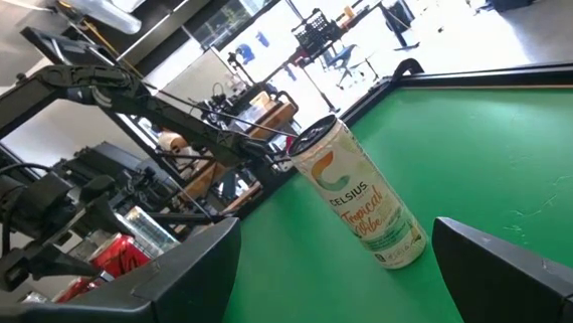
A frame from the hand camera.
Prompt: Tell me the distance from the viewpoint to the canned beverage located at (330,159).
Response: 27.0 cm, roughly.

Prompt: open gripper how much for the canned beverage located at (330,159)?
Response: Best guess: 5.4 cm.

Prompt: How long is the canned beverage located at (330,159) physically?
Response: 16.5 cm or so.

